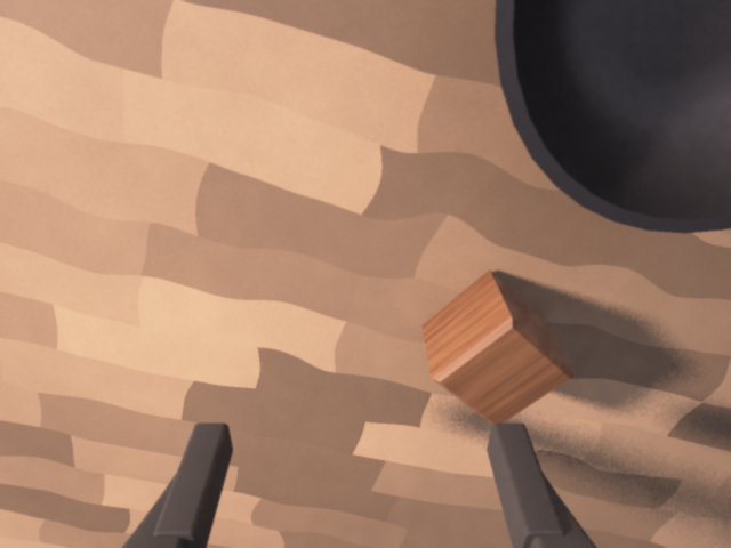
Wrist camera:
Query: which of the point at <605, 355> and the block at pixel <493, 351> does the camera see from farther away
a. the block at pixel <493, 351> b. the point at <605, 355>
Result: b. the point at <605, 355>
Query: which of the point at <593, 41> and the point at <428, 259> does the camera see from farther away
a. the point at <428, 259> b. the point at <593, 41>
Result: a. the point at <428, 259>
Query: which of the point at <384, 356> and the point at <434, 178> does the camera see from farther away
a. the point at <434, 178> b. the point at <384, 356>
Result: b. the point at <384, 356>
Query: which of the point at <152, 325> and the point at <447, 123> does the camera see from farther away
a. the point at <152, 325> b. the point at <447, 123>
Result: a. the point at <152, 325>
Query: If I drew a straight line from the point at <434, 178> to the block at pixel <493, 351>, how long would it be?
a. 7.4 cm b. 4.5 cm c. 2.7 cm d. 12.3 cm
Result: b. 4.5 cm
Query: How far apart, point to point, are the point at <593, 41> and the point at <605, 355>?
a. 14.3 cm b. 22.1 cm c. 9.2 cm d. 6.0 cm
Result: c. 9.2 cm
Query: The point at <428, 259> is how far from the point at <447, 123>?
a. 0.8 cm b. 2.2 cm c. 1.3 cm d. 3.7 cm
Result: d. 3.7 cm
